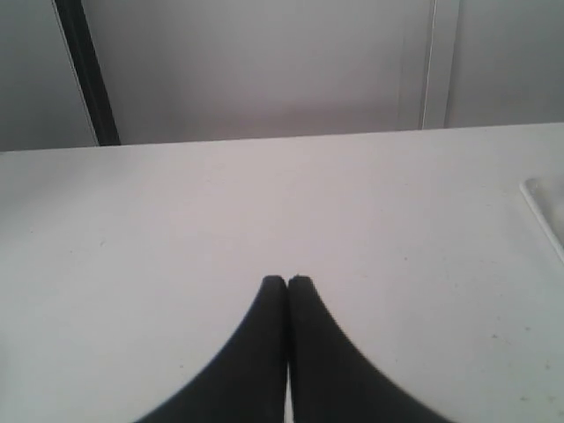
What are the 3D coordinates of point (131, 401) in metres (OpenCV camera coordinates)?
(-0.105, 0.147, 0.307)

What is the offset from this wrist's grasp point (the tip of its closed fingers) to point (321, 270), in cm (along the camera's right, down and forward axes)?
(3.7, 4.5, 30.0)

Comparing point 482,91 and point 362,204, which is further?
point 482,91

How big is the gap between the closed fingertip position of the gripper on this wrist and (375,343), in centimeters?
24.5

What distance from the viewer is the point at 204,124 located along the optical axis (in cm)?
92.5

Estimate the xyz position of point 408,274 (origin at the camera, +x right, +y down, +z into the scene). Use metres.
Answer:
(0.119, 0.077, 0.408)

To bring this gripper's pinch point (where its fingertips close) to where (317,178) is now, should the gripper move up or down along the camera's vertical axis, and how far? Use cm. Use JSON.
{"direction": "up", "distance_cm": 5.1}

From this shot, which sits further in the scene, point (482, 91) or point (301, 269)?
point (482, 91)

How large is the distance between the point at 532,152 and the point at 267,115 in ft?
1.604

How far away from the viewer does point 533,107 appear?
2.768 ft

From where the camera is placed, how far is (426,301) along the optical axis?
37.4cm

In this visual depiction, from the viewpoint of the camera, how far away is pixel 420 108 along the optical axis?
0.870 m

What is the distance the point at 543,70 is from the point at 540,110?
79mm

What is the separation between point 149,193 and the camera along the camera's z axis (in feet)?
1.963

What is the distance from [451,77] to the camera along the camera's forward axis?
831 millimetres

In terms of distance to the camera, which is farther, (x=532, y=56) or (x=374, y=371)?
(x=532, y=56)

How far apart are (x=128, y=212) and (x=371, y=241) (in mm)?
307

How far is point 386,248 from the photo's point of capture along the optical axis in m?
0.446

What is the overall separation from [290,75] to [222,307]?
1.906 feet

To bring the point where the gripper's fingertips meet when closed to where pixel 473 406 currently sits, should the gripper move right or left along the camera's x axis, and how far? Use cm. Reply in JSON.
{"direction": "right", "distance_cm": 12.4}

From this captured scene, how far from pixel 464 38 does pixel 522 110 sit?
18.7 centimetres

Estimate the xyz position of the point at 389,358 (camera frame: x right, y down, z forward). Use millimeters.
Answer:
(80, 124, 324)

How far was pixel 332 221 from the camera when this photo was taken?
49.8cm

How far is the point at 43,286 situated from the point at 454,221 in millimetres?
432

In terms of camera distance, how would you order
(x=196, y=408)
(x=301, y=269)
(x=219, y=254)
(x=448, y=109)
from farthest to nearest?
(x=448, y=109)
(x=219, y=254)
(x=301, y=269)
(x=196, y=408)

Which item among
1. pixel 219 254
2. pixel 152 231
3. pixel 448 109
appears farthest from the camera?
pixel 448 109

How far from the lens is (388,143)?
2.258ft
